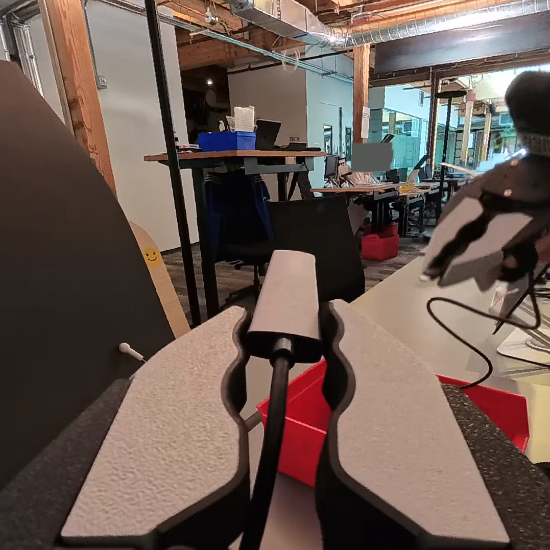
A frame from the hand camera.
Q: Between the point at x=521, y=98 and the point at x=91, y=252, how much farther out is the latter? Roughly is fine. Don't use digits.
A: four inches
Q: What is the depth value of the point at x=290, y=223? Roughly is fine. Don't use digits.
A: sixty-five inches
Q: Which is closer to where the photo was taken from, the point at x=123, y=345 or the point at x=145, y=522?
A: the point at x=145, y=522
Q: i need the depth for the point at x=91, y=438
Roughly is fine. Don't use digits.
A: three inches
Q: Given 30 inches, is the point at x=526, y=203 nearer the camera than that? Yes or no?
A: yes
